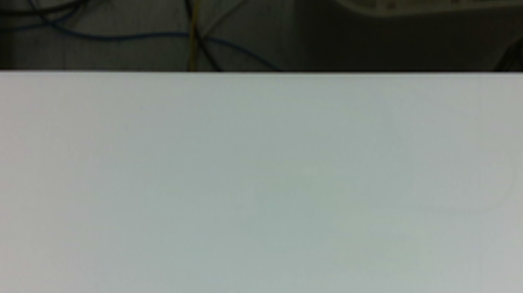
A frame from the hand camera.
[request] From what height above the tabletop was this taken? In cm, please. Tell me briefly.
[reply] It's 33.0 cm up.
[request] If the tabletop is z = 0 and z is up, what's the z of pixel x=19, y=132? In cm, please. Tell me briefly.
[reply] It's 0.0 cm up.
